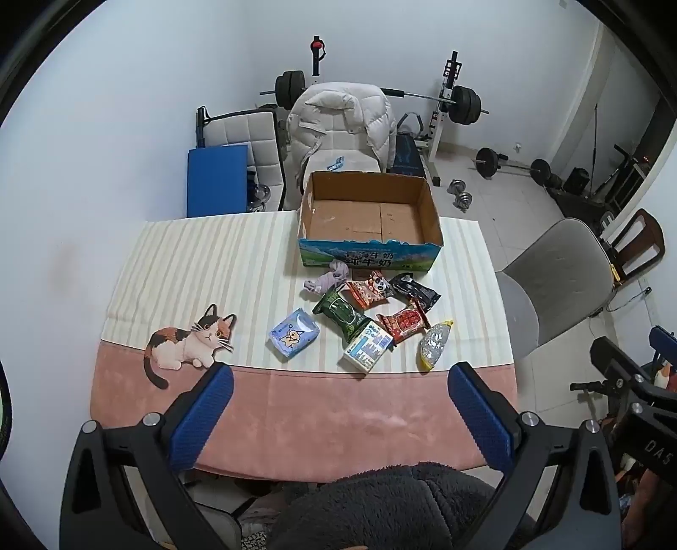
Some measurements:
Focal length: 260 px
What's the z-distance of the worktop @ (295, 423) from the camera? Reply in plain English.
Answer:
About 470 millimeters.
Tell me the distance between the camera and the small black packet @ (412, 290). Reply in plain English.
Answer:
The camera is 592 millimeters from the small black packet @ (412, 290).
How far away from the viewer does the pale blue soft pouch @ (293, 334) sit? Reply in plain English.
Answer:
Estimated at 538 millimeters.
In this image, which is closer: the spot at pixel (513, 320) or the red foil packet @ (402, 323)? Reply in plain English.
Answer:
The red foil packet @ (402, 323) is nearer.
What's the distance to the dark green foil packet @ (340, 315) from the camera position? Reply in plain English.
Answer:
Around 558 millimeters.
